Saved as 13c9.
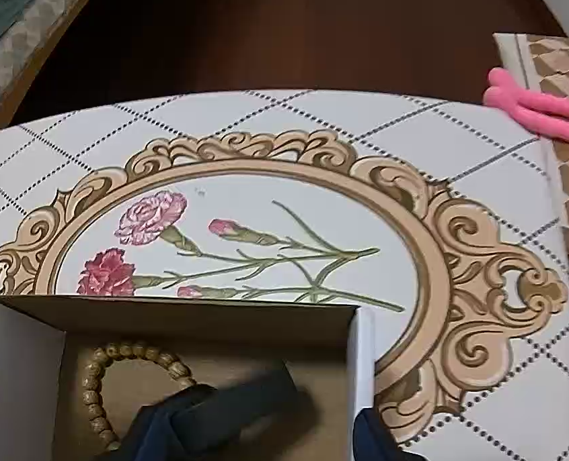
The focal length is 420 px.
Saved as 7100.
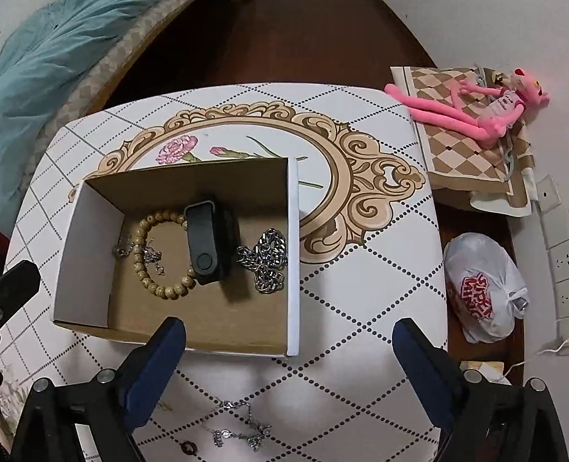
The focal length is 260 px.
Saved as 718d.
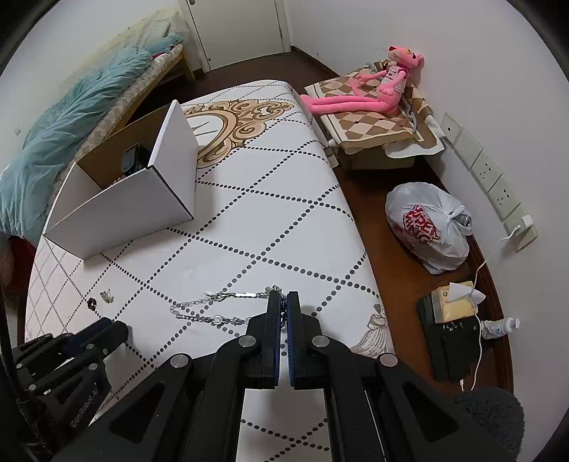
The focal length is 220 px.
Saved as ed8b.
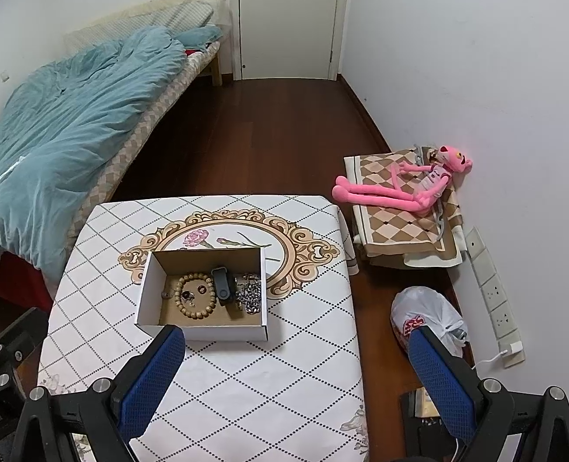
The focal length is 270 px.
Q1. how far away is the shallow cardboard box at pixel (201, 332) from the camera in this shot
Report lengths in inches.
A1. The shallow cardboard box at pixel (201, 332) sits about 13.0 inches away.

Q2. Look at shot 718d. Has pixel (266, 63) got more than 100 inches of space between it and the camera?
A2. no

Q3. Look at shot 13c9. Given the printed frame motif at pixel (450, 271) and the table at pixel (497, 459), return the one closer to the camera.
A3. The closer one is the table.

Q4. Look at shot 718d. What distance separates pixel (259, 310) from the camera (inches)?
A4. 5.7 inches, roughly.

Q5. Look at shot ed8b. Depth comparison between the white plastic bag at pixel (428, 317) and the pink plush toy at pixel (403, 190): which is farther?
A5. My answer is the pink plush toy.

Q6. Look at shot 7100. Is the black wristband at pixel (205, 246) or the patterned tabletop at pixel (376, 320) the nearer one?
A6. The black wristband is nearer.

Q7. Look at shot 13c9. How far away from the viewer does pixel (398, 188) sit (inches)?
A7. 9.8 inches.

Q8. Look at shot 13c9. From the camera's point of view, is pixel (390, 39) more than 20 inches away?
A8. yes

